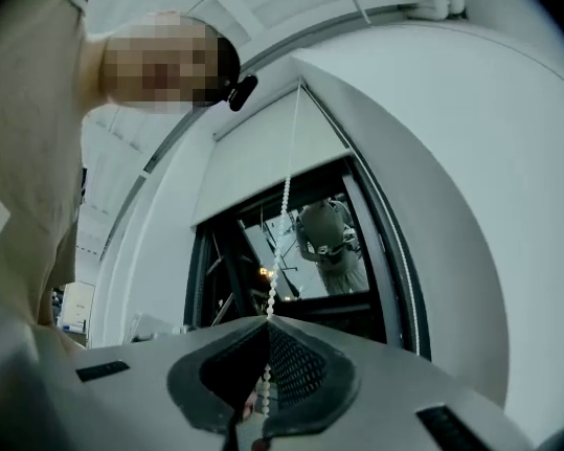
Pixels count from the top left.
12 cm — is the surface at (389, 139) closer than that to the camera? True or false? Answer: false
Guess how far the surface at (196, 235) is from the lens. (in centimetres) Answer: Its depth is about 71.9 cm.
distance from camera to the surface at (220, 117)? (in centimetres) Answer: I'd estimate 103.4 cm.
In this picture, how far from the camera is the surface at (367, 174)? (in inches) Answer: 16.2 in, roughly.
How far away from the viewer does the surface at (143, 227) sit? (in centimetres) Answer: Approximately 50.9 cm.
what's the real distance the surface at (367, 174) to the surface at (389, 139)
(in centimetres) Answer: Roughly 20.1 cm in a straight line.
